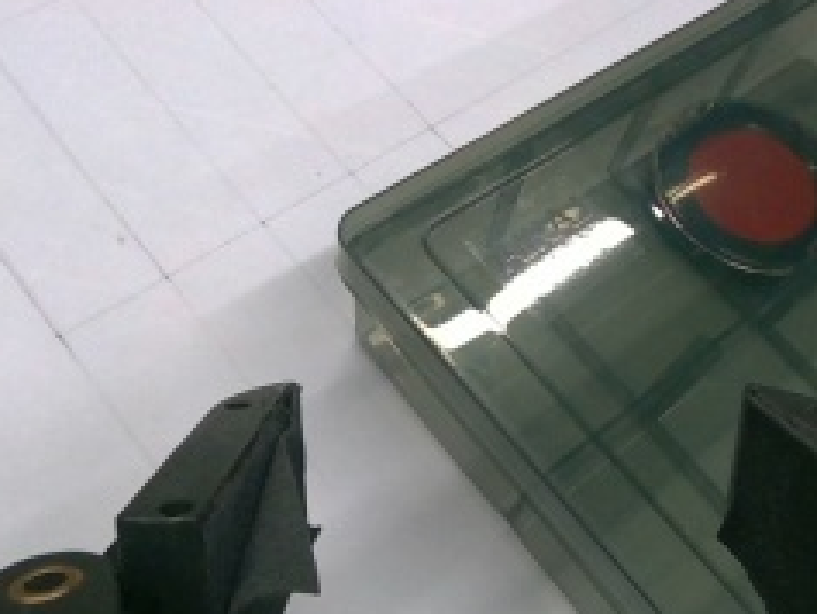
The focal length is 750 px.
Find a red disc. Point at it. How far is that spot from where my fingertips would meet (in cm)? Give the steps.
Where the fingertips would meet: pixel (508, 454), depth ~ 11.4 cm
Red disc: pixel (753, 181), depth ~ 22.0 cm
Ahead = object depth - fingertip depth = 22.0 - 11.4 = 10.6 cm
Right of the fingertips ~ 8.1 cm
Down from the fingertips ~ -7.3 cm
Distance = sqrt(ahead**2 + right**2 + down**2) = sqrt(10.6**2 + 8.1**2 + (-7.3)**2) = 15.2 cm
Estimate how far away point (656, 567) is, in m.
0.135
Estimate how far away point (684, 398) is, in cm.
20.0
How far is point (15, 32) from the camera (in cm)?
22.1
